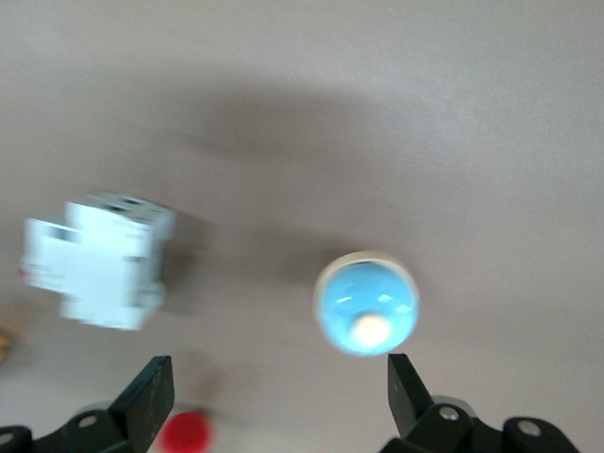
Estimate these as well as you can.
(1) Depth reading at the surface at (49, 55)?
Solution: 21.3 cm
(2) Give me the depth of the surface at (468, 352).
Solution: 25.2 cm
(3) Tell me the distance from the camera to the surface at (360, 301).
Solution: 20.9 cm
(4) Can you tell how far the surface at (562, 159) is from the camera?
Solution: 21.0 cm
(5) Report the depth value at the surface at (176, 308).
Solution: 25.9 cm
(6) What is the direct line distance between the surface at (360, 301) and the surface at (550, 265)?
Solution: 12.7 cm
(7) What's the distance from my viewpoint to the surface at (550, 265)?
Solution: 22.9 cm
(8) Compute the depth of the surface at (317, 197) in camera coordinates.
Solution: 22.8 cm
